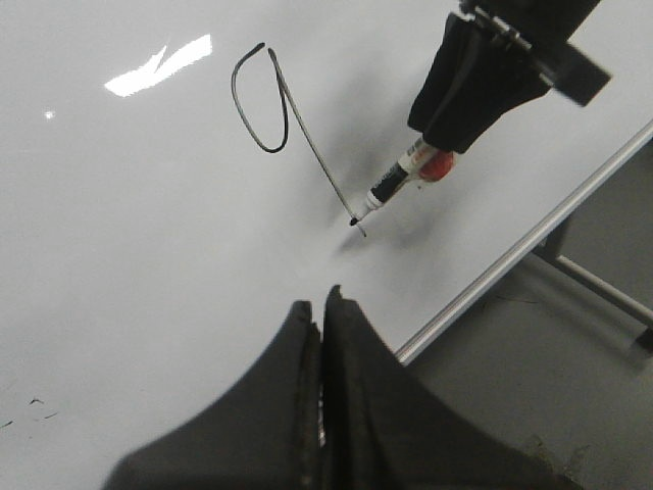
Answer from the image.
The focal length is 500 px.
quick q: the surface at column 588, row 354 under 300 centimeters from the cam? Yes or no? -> Yes
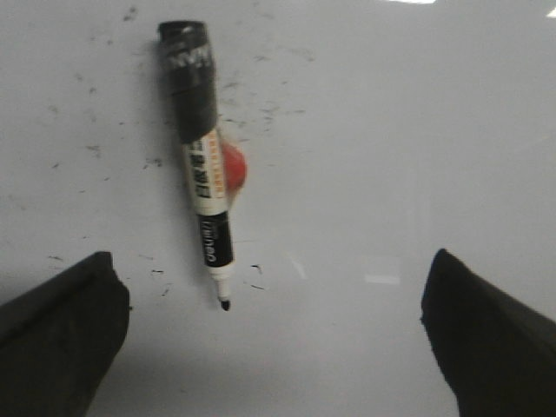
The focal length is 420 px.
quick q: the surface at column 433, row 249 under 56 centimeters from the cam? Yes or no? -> Yes
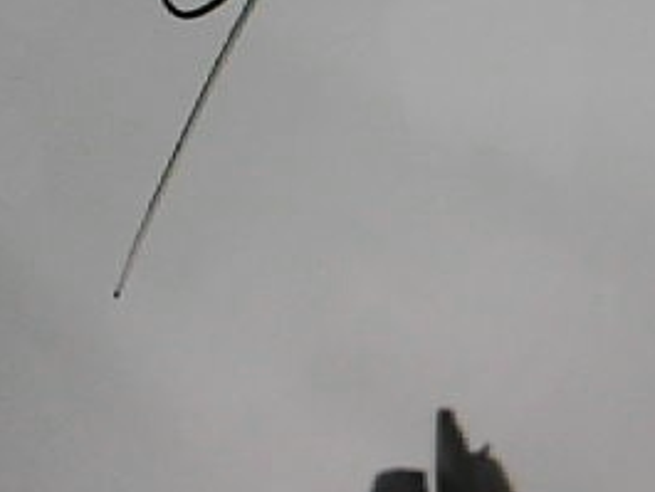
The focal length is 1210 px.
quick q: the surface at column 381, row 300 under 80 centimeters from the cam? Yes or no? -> Yes
